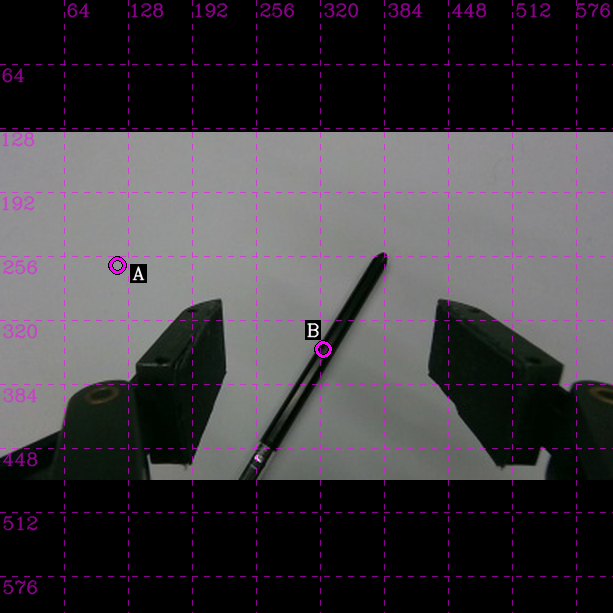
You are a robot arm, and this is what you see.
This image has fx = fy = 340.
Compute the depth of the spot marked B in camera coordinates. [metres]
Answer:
0.149 meters
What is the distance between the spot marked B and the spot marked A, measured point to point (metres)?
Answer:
0.111 meters
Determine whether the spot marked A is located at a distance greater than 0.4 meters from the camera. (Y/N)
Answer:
N
